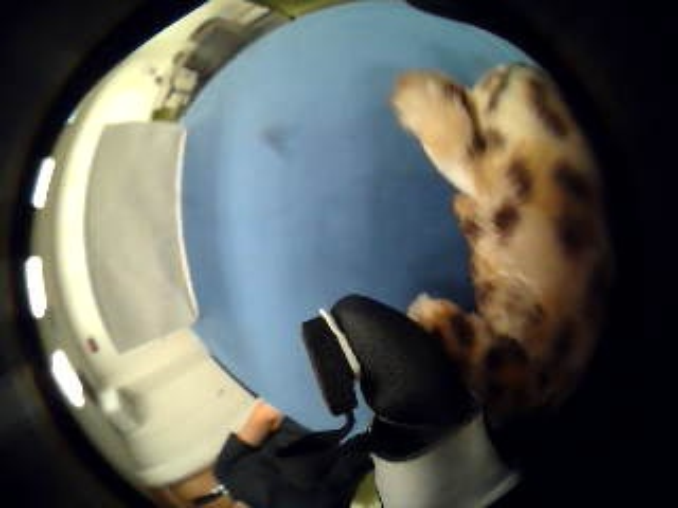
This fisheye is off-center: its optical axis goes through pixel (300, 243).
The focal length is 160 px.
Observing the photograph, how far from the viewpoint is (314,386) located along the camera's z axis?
0.127 meters
